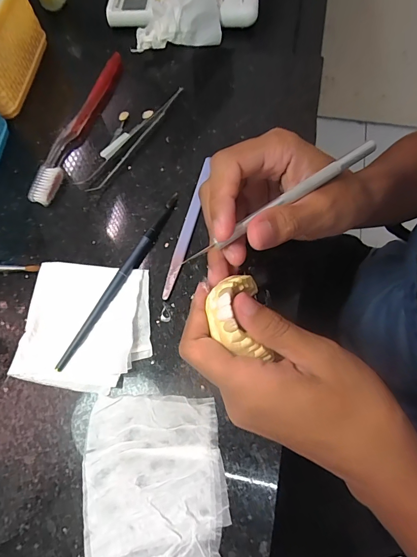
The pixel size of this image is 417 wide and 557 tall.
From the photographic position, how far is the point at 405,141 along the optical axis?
0.366 m

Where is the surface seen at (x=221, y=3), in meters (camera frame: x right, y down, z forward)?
(0.015, -0.326, 0.403)

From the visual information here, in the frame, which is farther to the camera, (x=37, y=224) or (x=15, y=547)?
(x=37, y=224)

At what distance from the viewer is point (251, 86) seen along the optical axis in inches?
13.53

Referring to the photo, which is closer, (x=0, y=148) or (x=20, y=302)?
(x=20, y=302)

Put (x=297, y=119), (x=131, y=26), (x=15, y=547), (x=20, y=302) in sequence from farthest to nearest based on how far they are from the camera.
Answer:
(x=131, y=26)
(x=297, y=119)
(x=20, y=302)
(x=15, y=547)

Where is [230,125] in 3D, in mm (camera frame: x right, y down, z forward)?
(20, -145, 322)

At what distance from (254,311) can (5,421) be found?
7.69 inches

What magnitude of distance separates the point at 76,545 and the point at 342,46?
1353mm

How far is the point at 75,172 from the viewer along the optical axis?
31.8 cm

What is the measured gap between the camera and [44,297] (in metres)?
0.263

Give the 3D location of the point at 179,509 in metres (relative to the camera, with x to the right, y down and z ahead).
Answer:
(-0.018, 0.146, 0.214)

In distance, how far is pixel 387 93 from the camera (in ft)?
3.957

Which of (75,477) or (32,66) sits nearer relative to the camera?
(75,477)

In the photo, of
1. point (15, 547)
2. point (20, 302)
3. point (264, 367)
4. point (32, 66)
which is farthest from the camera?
point (32, 66)

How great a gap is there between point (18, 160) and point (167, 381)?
0.847 ft

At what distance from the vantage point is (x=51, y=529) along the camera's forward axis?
0.215 meters

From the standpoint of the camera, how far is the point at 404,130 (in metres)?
1.249

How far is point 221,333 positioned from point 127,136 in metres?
0.227

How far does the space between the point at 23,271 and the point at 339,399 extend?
0.827 ft

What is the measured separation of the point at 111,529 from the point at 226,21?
0.502 metres

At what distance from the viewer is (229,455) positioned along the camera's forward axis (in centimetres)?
22.4

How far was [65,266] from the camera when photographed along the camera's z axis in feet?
0.899
